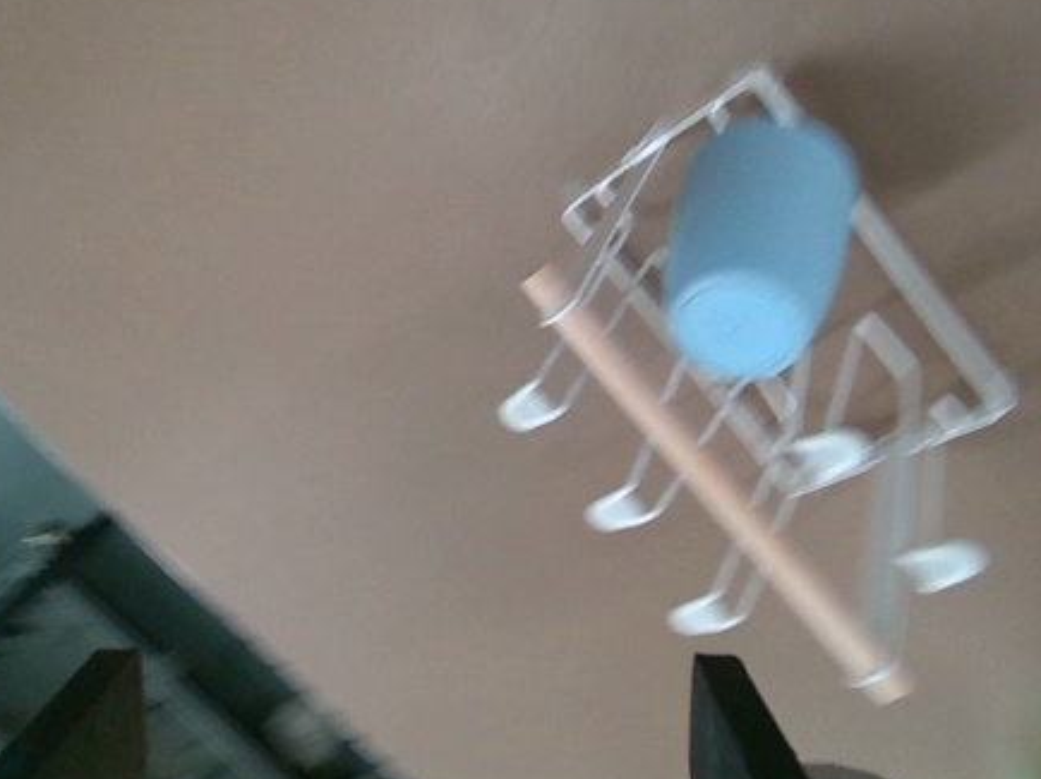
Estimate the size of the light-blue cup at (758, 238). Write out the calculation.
Actual size: about 10.7 cm
Endpoints: (721, 376), (790, 126)
Size in pixels = sqrt((790 - 721)^2 + (376 - 126)^2) = 259 px
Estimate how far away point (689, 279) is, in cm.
35.4
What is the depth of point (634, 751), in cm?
80.7
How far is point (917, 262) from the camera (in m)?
0.475
